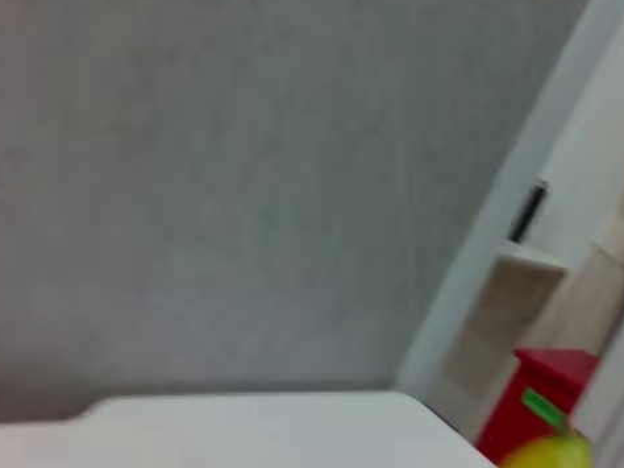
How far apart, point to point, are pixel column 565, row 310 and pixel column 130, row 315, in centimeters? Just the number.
184.9

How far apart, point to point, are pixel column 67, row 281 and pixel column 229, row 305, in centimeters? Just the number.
14.8

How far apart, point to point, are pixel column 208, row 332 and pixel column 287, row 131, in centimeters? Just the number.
17.0

